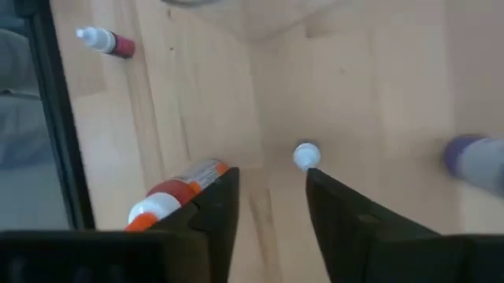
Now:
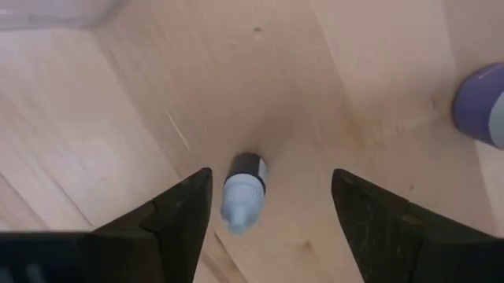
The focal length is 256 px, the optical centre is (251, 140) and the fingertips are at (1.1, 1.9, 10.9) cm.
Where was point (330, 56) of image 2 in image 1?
[378, 99]
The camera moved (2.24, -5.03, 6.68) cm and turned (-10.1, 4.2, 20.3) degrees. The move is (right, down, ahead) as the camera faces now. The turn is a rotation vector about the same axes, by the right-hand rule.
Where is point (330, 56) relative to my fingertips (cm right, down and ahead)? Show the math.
Match in image 1: (378, 99)
Lens distortion: small
Corrected for the turn = (378, 99) rotated by (10.1, -4.2, -20.3) degrees = (332, 13)
Shift in y = 13 − 56 = -43 px
Pixels from centre = 13 − 140 = -127 px
Depth = (focal length × move down − pixels from centre × move ahead) ÷ shift = (256 × (-5.03) − (-127) × 6.68) ÷ (-43) = (-1287.68 − (-848.36)) ÷ (-43) = -439.32 ÷ (-43) = 10.2 cm
Right of the camera = (x − centre x) × depth ÷ focal length = (330 − 251) × 10.2 ÷ 256 = 3.1 cm
Down from the camera = (y − centre y) × depth ÷ focal length = (56 − 140) × 10.2 ÷ 256 = -3.3 cm
From the fingertips = (right, down, depth) − fingertips = (3.1, -3.3, 10.2) − (1.1, 1.9, 10.9) = (2.0, -5.2, -0.7) cm
Between the fingers? no
